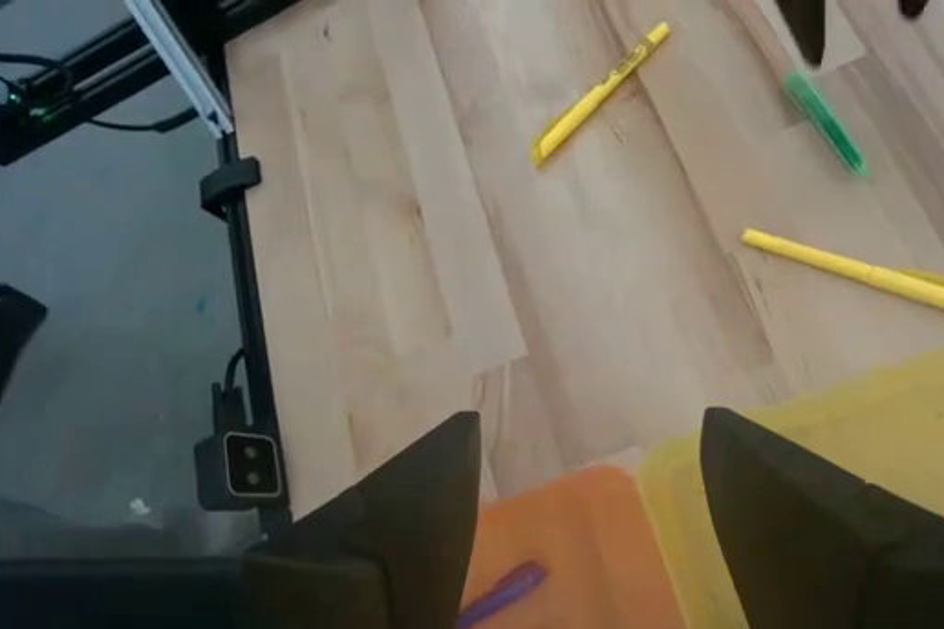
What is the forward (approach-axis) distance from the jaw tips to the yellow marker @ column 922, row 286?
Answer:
21.8 centimeters.
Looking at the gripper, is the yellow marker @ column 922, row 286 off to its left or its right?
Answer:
Right.
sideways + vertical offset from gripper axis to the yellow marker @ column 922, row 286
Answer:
Right 20.1 centimeters, down 3.4 centimeters.
